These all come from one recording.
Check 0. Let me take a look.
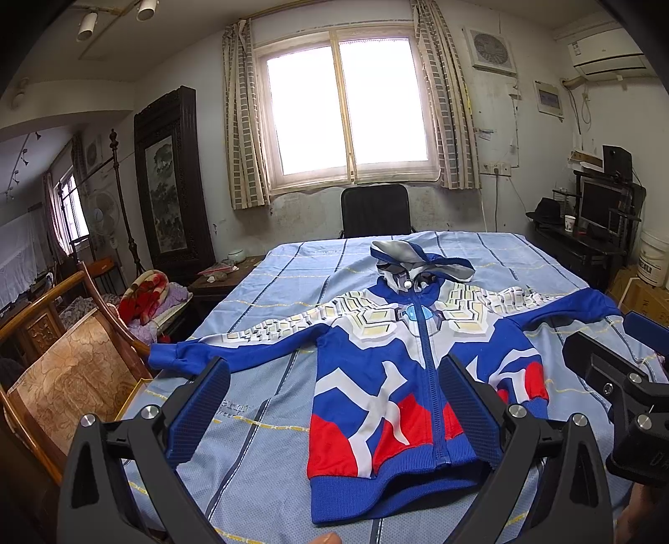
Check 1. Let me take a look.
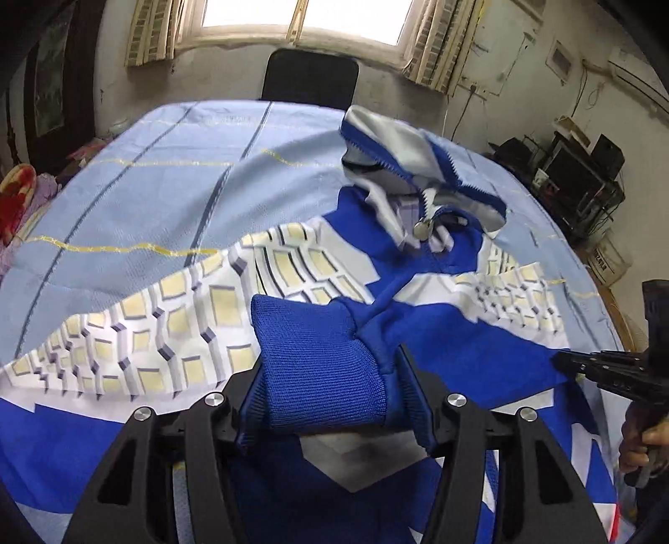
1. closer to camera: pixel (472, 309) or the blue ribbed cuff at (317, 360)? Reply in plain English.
The blue ribbed cuff at (317, 360) is closest.
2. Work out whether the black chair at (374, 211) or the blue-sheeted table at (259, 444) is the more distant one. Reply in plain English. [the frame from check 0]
The black chair is the more distant one.
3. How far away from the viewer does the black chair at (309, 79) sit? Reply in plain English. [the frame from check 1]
Approximately 3.0 feet.
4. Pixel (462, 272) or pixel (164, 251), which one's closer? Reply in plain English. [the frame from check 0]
Pixel (462, 272) is nearer.
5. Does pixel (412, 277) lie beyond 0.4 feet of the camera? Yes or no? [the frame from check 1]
Yes
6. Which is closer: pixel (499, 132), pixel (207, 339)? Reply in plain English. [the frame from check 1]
I'd say pixel (207, 339).
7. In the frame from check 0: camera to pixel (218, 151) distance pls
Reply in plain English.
Depth: 5.1 feet.
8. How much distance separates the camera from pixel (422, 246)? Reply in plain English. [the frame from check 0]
Estimated at 2.6 feet.
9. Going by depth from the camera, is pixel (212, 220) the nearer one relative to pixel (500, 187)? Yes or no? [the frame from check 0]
No
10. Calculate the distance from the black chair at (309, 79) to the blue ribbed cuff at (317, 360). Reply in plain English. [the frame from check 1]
Approximately 4.2 feet.
